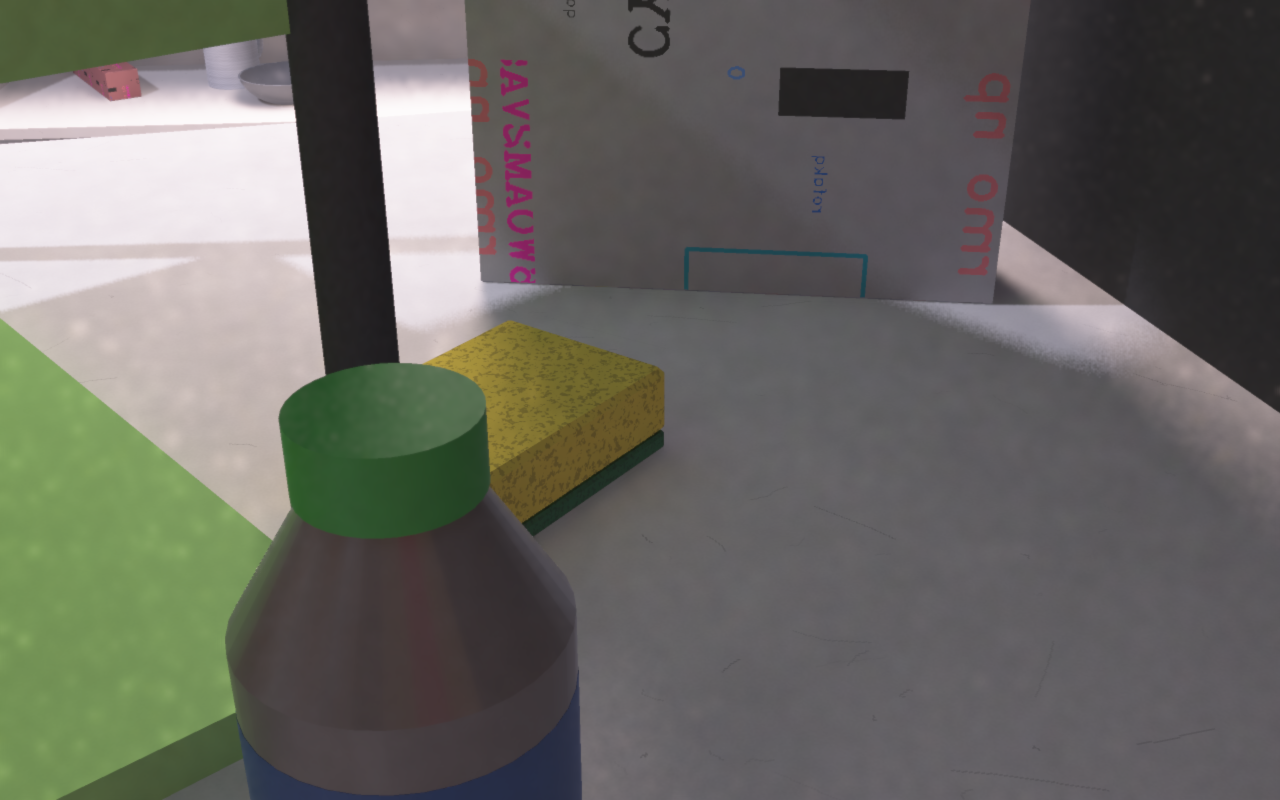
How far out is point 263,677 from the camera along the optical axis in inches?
7.98

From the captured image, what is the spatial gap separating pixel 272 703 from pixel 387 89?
1.835m

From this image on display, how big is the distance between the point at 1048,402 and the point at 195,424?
283 millimetres

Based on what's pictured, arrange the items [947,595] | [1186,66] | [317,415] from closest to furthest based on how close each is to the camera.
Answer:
[317,415] → [947,595] → [1186,66]

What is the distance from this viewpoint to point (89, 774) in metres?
0.290

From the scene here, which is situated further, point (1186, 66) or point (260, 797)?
point (1186, 66)

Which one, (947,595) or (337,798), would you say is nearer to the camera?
(337,798)

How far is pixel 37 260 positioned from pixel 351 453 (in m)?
0.449

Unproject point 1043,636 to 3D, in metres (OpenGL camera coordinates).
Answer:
(0.103, -0.060, -0.353)

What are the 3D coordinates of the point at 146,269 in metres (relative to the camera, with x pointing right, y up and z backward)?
(-0.203, 0.054, -0.573)

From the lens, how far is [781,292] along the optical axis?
54.7 cm

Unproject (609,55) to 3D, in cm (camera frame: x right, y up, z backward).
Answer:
(-1.1, 12.7, -51.2)

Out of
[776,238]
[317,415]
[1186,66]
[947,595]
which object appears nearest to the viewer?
[317,415]

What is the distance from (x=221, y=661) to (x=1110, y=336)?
342 mm

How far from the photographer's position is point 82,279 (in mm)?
564

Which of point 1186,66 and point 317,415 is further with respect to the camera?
point 1186,66

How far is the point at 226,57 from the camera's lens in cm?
192.5

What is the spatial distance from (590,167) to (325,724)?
363 mm

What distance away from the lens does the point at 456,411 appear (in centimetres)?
20.2

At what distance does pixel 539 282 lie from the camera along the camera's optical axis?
557 mm

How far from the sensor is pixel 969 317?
0.529 metres

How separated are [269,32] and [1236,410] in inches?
13.53

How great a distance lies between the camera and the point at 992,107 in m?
0.505
